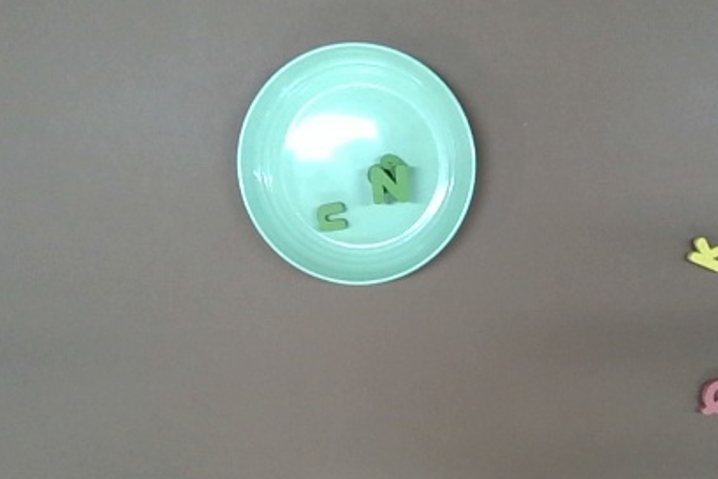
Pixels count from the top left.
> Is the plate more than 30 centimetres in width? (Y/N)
N
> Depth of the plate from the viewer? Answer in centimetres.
58
